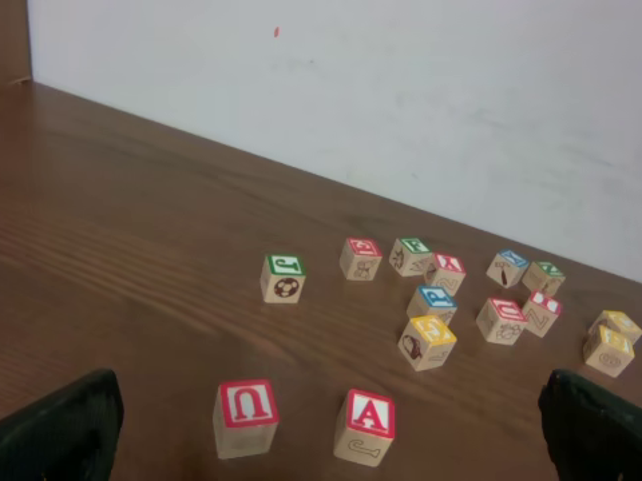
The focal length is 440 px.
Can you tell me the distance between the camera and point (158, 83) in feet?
2.02

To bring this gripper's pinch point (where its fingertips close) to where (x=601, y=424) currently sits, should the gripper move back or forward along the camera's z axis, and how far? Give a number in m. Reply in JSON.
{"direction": "back", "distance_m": 0.023}

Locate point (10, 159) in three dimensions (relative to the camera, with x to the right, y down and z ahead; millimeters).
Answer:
(-324, -84, 453)

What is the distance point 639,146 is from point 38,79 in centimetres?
83.8

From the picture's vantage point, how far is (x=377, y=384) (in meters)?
0.32

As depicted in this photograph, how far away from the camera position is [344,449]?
0.26 m

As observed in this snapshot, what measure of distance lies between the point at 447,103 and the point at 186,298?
402 millimetres

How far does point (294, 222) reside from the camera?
496 mm

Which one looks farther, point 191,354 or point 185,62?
point 185,62

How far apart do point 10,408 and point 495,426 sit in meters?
0.31

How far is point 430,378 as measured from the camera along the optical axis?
34.2 centimetres

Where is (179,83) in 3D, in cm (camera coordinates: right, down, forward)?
(-19.8, -22.0, 61.0)

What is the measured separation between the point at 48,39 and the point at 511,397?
2.414 ft

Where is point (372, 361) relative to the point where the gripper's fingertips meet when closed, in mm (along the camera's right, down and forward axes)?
(40, 62, 247)

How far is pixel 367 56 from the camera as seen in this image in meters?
0.55

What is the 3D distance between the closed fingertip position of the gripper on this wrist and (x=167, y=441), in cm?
19.3

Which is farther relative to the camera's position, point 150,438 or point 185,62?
point 185,62

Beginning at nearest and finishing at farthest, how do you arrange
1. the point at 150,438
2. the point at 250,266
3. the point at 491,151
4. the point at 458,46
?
the point at 150,438
the point at 250,266
the point at 458,46
the point at 491,151

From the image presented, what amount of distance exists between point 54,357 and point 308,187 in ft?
1.22

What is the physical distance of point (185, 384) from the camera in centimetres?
28.2

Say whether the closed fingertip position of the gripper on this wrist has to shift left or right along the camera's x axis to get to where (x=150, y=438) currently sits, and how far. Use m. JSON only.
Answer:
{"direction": "left", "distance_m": 0.097}

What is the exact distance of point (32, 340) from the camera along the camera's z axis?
0.919 ft

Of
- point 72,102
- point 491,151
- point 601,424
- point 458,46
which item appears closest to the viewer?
point 601,424

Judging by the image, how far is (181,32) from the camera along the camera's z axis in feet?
1.90

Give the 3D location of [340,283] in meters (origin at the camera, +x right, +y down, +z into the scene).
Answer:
(0.019, 0.042, 0.419)

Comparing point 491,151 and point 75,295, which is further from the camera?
point 491,151

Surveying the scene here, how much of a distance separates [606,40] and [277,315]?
47.9 cm
